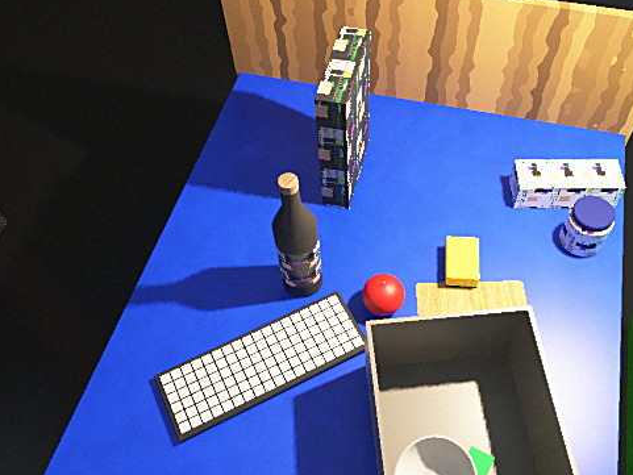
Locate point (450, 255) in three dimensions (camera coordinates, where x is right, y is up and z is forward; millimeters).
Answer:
(252, -35, 1223)

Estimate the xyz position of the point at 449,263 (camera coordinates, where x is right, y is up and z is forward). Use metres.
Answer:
(0.248, -0.049, 1.213)

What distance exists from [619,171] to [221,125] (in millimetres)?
851

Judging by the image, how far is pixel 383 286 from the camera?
1.156 metres

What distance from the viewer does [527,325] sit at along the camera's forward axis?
1015mm

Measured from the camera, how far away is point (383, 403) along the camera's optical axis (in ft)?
3.627

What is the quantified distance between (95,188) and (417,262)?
5.216 ft

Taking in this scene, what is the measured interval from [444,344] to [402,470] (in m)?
0.222

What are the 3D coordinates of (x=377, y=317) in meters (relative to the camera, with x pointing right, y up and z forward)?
(0.111, -0.148, 1.201)

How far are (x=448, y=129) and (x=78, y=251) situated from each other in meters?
1.438

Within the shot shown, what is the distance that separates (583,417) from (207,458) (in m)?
0.627

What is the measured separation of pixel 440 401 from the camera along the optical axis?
1100 millimetres

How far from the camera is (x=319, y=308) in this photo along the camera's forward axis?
120.0 centimetres

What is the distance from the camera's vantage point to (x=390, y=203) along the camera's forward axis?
1346mm

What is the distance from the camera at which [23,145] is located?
2.614m

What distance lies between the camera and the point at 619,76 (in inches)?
51.17

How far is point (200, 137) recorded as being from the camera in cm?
258.8
